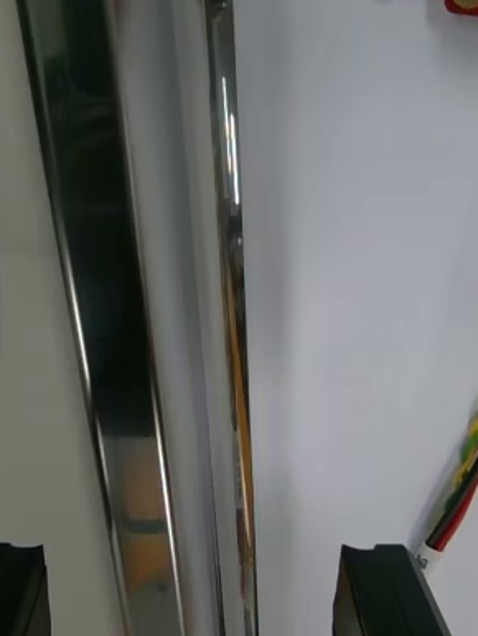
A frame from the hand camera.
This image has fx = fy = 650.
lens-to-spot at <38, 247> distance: 12 cm.
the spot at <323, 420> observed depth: 14 cm.
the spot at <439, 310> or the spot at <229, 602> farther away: The spot at <229, 602>.
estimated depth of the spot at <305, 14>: 10 cm.
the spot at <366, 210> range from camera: 12 cm.
